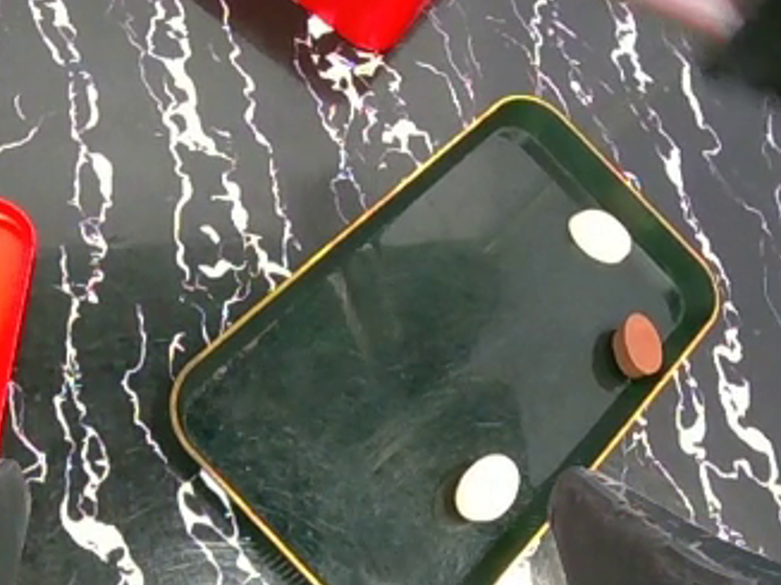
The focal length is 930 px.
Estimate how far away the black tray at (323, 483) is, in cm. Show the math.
Real span ≈ 17.6 cm
Opposite edges: (327, 244), (557, 473)
Span in pixels = √((557 - 327)² + (473 - 244)²) = 325 px
Distance = focal length · real span / span in pixels = 930 · 17.6 / 325 = 50.4 cm
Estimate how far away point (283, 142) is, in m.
0.527
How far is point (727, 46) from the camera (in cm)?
34.5
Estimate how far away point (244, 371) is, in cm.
47.1
